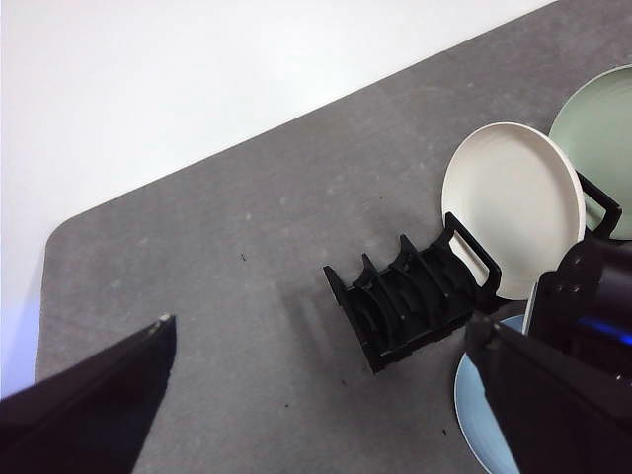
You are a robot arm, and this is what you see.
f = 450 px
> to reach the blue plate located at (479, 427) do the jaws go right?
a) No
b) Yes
b
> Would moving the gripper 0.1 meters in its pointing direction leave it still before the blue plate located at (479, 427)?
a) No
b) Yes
b
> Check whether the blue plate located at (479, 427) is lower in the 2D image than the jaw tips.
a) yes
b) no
a
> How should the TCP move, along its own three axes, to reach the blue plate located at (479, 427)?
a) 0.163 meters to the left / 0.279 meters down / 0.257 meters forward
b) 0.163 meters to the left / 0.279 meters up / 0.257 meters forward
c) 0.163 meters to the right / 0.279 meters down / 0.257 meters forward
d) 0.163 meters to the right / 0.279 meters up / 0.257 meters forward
c
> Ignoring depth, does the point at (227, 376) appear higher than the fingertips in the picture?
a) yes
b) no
b
